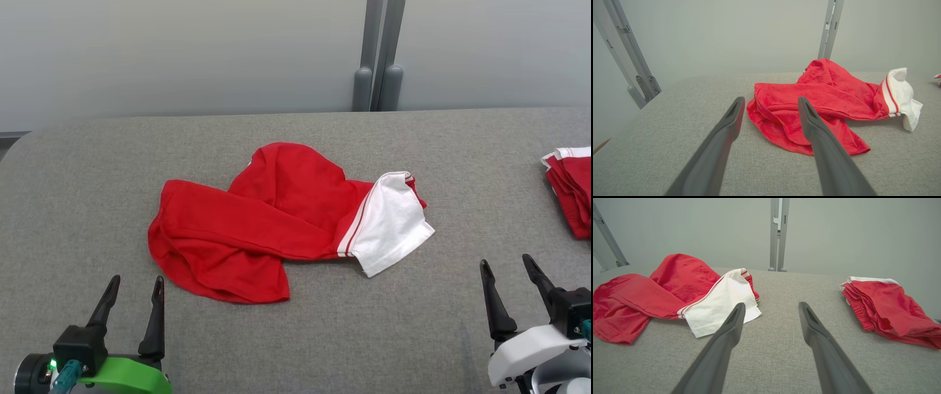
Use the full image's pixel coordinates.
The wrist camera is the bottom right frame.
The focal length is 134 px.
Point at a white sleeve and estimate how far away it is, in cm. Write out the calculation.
Position in the image: (721, 307)
Endpoints: (678, 316), (752, 292)
Size in the image = √((752 - 678)² + (316 - 292)²) = 78 px
True size ≈ 13.5 cm
Depth = focal length × true size / size in the image = 134 × 13.5 / 78 = 23.2 cm
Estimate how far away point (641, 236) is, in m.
0.753
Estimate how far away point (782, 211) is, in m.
0.615
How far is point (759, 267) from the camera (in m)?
0.794
